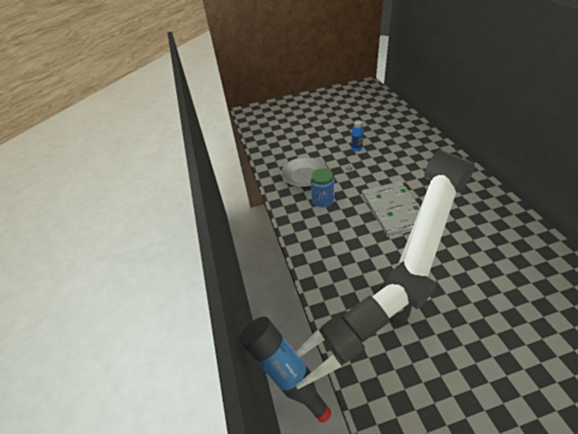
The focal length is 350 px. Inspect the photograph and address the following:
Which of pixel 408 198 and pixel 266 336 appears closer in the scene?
pixel 266 336

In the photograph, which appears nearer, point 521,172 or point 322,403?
point 322,403

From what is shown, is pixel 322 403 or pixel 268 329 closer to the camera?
pixel 268 329

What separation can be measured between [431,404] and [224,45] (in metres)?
1.53

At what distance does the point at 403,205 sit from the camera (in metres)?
1.15

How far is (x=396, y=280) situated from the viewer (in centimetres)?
63.1

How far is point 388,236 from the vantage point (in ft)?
3.55

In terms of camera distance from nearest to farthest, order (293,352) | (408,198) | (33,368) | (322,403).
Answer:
(293,352), (322,403), (408,198), (33,368)

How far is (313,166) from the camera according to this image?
4.432 feet

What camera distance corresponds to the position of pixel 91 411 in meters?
1.45

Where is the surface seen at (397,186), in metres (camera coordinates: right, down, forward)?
(0.375, -0.104, 1.214)

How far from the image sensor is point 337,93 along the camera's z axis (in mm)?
1769

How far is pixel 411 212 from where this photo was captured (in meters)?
1.12

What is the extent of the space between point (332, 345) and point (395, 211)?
640 mm

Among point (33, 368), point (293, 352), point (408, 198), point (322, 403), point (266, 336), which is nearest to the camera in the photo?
point (266, 336)

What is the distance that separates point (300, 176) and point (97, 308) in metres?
1.29

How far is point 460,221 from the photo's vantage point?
1.10 meters

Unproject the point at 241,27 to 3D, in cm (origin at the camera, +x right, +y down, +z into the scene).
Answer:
(-20.6, -82.1, 152.8)

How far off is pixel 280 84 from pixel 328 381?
138.3 centimetres

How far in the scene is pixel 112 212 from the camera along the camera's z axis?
91.83 inches

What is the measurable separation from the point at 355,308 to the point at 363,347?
6.8 cm

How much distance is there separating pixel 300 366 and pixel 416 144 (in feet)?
3.57

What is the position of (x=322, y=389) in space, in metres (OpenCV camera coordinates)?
(0.138, 0.701, 1.436)
